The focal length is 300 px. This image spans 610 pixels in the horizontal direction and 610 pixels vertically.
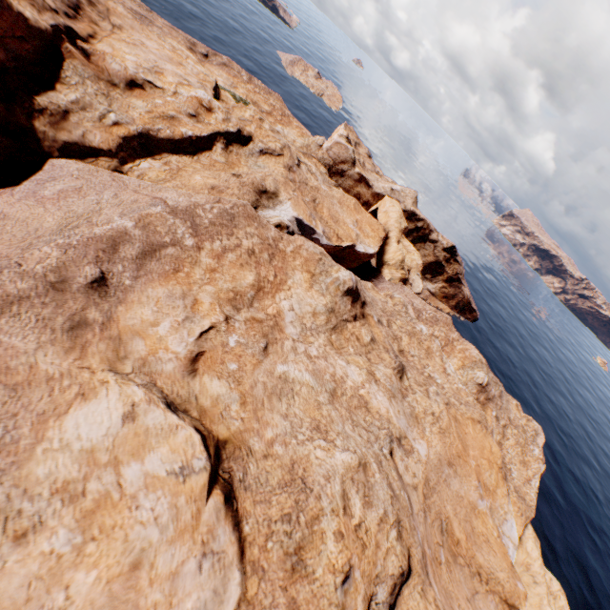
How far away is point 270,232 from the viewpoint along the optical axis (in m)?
26.2

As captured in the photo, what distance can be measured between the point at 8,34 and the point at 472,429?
4467cm

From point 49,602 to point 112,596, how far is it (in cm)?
168

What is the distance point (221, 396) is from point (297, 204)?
2210cm

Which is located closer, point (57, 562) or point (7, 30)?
point (57, 562)

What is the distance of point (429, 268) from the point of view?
6656 centimetres

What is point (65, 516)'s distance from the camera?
10.1m

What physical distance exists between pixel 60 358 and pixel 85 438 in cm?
362

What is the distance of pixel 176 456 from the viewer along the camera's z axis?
1277cm

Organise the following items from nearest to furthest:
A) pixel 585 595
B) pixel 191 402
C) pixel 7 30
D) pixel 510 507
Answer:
pixel 191 402 → pixel 7 30 → pixel 510 507 → pixel 585 595

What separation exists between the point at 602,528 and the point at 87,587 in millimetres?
80864

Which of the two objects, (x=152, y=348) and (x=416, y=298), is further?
(x=416, y=298)

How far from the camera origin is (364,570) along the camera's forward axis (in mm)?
14156

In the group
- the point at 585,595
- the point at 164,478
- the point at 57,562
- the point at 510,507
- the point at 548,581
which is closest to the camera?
the point at 57,562

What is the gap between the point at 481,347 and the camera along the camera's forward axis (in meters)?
68.2

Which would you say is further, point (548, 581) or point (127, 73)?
point (548, 581)

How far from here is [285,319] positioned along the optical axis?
23.0 m

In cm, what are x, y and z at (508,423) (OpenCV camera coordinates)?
(2804, 1635, 4203)

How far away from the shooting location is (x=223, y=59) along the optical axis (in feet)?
169

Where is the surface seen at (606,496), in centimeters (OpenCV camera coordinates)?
(6209, 3934, 6278)

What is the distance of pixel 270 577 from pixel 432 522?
40.0ft

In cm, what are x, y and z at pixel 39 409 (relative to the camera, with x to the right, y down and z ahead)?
(-972, 382, 1117)

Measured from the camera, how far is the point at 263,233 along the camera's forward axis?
1008 inches
